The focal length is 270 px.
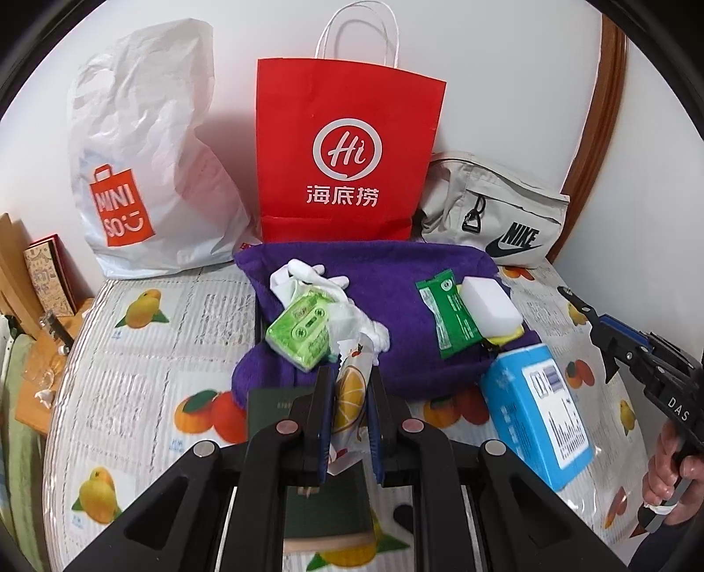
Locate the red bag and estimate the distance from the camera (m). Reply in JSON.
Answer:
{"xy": [347, 149], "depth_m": 0.293}

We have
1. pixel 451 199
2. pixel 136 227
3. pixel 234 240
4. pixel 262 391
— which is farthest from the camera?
pixel 451 199

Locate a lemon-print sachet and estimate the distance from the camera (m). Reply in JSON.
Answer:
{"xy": [349, 387], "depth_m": 0.103}

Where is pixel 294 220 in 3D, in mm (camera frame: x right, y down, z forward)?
(-76, -120, 366)

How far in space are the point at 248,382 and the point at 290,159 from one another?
0.856 ft

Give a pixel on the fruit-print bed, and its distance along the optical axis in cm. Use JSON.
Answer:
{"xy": [145, 352], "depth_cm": 24.3}

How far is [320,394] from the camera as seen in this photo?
92mm

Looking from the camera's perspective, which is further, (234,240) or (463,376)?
(234,240)

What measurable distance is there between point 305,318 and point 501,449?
0.689 ft

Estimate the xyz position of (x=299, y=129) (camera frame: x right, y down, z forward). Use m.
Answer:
(-0.057, -0.208, 0.268)

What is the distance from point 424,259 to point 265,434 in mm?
374

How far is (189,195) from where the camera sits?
0.784ft

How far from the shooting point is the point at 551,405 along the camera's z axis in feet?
0.656

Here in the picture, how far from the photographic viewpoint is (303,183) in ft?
1.060

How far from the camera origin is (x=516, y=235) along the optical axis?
394mm

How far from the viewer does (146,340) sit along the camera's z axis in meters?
0.252

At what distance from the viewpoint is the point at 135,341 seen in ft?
0.813

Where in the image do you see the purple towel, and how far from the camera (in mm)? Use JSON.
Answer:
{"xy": [387, 273], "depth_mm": 379}

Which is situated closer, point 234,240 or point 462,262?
point 234,240

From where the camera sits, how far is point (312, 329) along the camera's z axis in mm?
246

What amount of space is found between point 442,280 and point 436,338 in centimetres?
8.8
